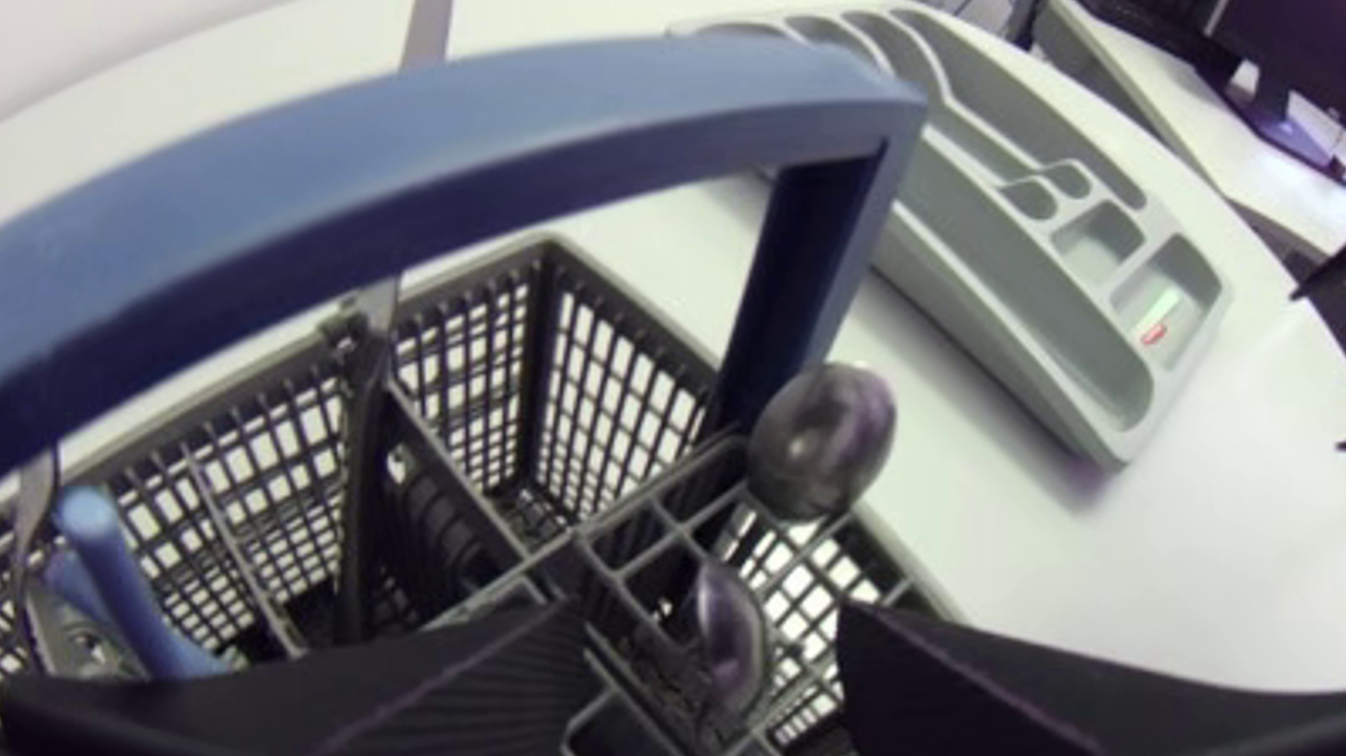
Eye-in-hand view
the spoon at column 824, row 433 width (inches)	1.0
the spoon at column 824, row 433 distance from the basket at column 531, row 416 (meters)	0.118
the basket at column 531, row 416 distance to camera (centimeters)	23.3
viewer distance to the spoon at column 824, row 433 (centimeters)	14.3
